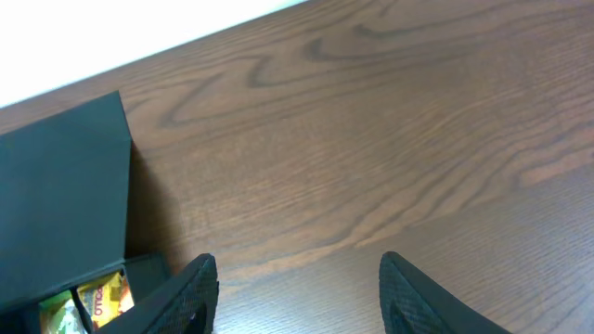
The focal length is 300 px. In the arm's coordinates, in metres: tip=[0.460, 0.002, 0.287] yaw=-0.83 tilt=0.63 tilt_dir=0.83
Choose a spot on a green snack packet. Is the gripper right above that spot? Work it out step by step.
Green snack packet: pixel (60, 318)
Going straight down, the gripper lands at: (309, 240)
Gap right in the image: about -0.294 m
Gap up in the image: about -0.093 m
Image right, in the arm's axes = (cos(yaw), sin(yaw)) = (cos(-0.83), sin(-0.83)) = (0.675, -0.738)
Image up, in the arm's axes = (-sin(yaw), cos(yaw)) = (0.738, 0.675)
Move = gap right * image right + gap up * image up = -0.294 * (0.675, -0.738) + (-0.093) * (0.738, 0.675) = (-0.267, 0.154) m
New position = tip + move = (0.460, 0.002) + (-0.267, 0.154) = (0.193, 0.156) m
Distance to move = sqrt((-0.267)^2 + 0.154^2) = 0.308 m
Lined up (within 0.02 m)? 0.308 >= 0.02, so no
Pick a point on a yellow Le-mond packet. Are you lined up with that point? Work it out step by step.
Yellow Le-mond packet: pixel (99, 292)
Going straight down, the gripper lands at: (309, 240)
Gap right in the image: about -0.249 m
Gap up in the image: about -0.063 m
Image right, in the arm's axes = (cos(yaw), sin(yaw)) = (cos(-0.83), sin(-0.83)) = (0.675, -0.738)
Image up, in the arm's axes = (-sin(yaw), cos(yaw)) = (0.738, 0.675)
Move = gap right * image right + gap up * image up = -0.249 * (0.675, -0.738) + (-0.063) * (0.738, 0.675) = (-0.215, 0.141) m
New position = tip + move = (0.460, 0.002) + (-0.215, 0.141) = (0.245, 0.143) m
Distance to move = sqrt((-0.215)^2 + 0.141^2) = 0.257 m
Lined up (within 0.02 m)? 0.257 >= 0.02, so no
